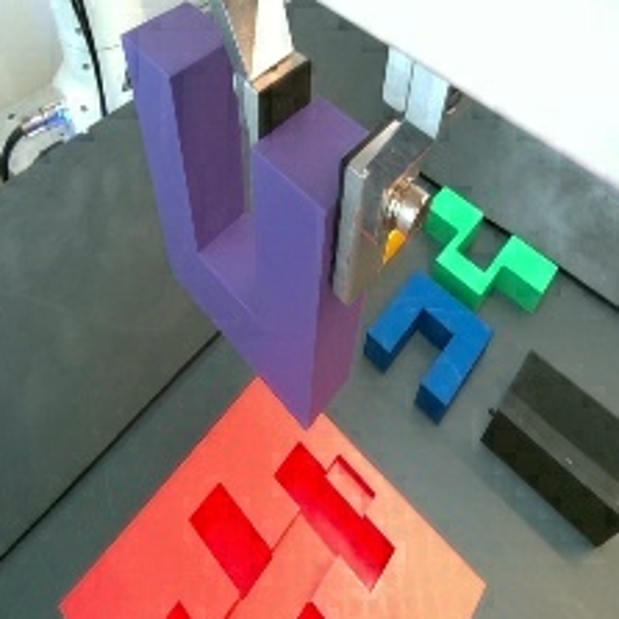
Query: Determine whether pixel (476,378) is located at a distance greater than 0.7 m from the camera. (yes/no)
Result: no
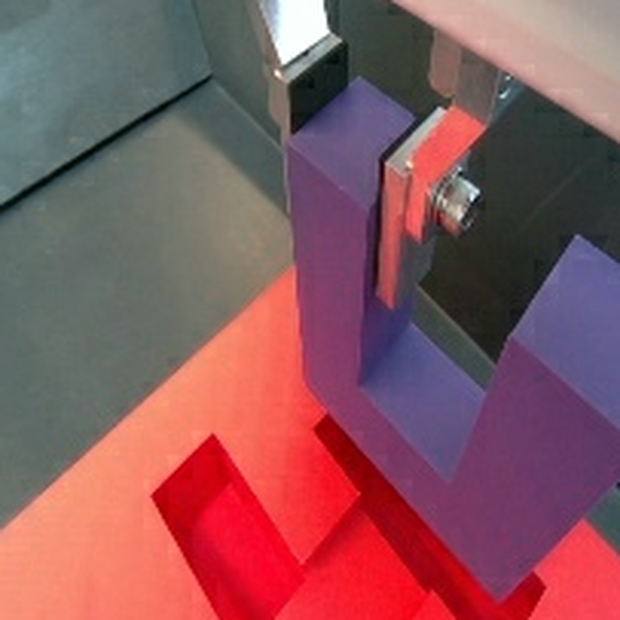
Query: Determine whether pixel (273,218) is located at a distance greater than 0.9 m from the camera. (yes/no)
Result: no
